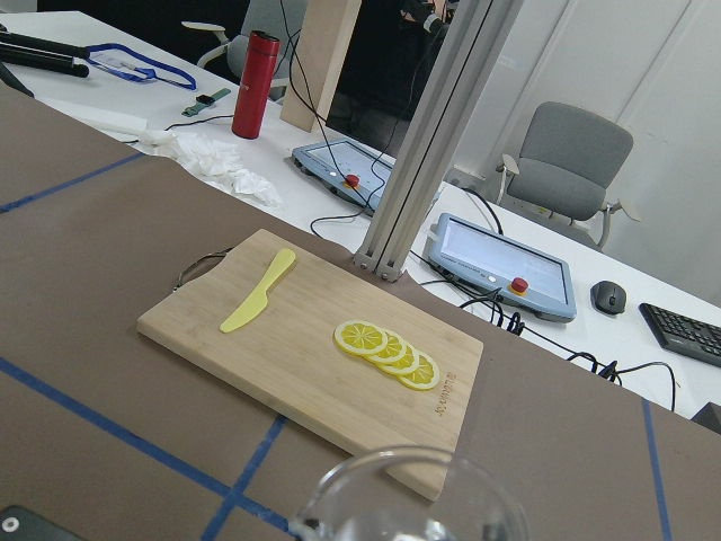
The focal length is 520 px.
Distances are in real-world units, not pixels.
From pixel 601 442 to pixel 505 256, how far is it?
20.44 inches

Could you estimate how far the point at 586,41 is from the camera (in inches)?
85.43

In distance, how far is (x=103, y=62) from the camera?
1.266 metres

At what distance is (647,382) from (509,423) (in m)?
0.475

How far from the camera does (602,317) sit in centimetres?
105.9

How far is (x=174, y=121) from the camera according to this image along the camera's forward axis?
114.2 centimetres

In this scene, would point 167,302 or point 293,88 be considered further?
point 293,88

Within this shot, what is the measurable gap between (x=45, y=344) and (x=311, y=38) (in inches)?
39.15

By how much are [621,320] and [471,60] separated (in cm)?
74.0

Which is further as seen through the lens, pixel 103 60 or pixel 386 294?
pixel 103 60

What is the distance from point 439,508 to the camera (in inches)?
18.46

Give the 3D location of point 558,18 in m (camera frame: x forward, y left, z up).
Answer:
(2.163, -0.817, 1.041)

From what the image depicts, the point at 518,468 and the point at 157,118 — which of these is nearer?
the point at 518,468

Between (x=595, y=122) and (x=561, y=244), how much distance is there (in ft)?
3.632

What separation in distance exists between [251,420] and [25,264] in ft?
0.964

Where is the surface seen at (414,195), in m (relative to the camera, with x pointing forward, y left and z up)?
(0.647, -0.065, 0.091)

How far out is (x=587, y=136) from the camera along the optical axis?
7.114 ft

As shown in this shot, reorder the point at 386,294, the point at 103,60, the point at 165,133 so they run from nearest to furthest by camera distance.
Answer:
1. the point at 386,294
2. the point at 165,133
3. the point at 103,60

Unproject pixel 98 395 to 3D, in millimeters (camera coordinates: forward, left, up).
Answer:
(449, 227, -109)

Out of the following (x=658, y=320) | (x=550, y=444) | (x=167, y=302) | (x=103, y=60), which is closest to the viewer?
(x=167, y=302)

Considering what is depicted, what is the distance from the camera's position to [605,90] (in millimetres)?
2237

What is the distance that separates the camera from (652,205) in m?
2.400

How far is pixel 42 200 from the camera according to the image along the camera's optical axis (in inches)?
24.78
